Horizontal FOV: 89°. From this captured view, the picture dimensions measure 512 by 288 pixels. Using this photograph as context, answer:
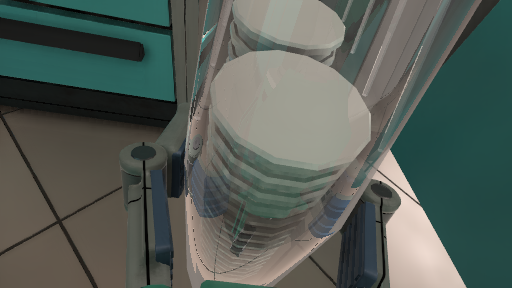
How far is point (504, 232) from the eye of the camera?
14.53 inches

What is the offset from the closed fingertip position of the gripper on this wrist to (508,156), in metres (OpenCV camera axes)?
(0.349, 0.017, 0.237)

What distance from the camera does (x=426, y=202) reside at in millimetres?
492

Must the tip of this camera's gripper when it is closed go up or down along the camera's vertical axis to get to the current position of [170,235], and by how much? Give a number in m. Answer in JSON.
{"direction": "down", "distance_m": 0.023}

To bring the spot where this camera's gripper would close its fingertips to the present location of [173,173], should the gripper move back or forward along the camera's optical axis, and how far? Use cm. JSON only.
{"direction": "back", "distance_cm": 3.1}

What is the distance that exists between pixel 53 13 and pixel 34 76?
0.163m

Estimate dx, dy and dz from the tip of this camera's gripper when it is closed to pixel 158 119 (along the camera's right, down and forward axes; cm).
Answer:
(-22.9, -5.8, 48.2)

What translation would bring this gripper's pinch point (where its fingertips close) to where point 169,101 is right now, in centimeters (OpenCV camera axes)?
(-19.2, -9.4, 44.7)

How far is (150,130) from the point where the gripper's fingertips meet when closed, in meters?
0.563

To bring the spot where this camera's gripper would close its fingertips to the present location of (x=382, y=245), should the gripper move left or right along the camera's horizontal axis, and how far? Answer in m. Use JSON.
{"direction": "right", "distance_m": 0.035}

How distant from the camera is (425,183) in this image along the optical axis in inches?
19.45

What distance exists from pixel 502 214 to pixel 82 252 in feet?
2.147

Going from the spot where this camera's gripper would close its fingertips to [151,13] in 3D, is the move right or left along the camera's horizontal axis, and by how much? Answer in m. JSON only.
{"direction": "left", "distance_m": 0.164}

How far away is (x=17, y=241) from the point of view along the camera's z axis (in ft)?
1.438

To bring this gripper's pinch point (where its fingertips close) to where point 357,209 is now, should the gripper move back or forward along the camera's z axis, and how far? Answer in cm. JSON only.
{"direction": "back", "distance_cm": 3.0}

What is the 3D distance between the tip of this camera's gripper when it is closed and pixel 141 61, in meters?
0.406

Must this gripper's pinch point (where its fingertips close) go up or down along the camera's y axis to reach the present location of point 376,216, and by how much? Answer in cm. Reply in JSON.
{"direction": "down", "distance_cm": 2.3}

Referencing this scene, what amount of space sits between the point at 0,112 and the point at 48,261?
381 mm

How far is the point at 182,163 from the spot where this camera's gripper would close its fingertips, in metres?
0.044

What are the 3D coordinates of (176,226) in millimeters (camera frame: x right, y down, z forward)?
(-152, 158, 502)
